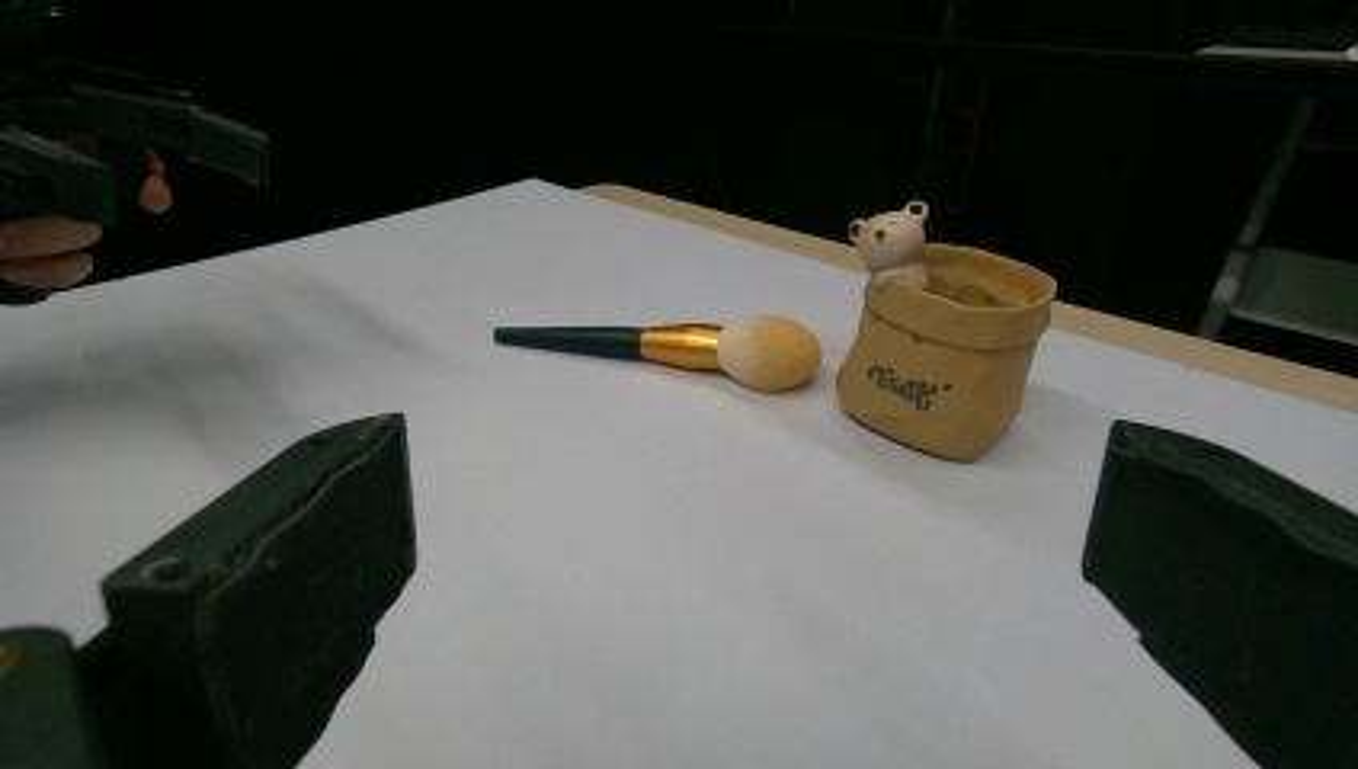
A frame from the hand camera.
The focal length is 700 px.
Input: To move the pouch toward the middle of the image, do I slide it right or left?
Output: left
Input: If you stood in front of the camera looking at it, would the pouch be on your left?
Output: yes
